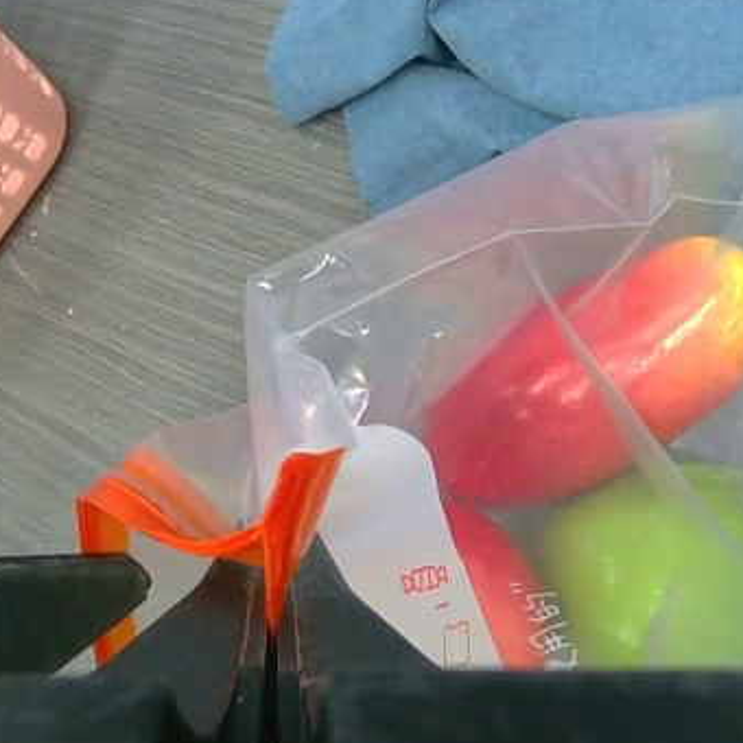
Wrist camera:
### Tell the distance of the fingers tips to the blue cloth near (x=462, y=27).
27.4 cm.

